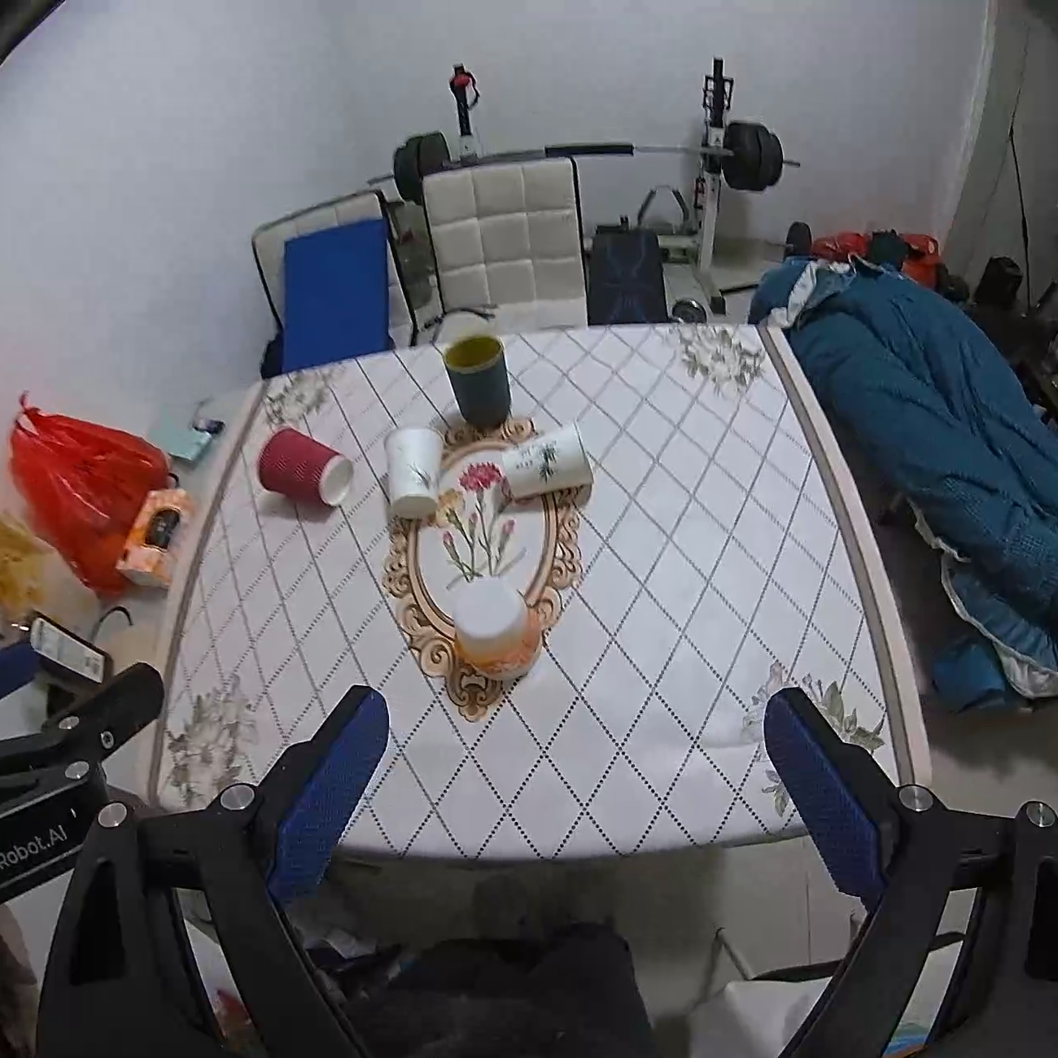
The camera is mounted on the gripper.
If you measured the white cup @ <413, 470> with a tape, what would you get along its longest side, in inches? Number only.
4.1

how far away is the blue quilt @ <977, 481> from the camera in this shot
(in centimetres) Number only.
90.5

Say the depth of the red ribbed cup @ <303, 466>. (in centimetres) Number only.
53.0

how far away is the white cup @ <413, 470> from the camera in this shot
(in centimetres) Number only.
52.3

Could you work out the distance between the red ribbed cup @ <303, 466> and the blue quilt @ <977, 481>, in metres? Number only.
1.341

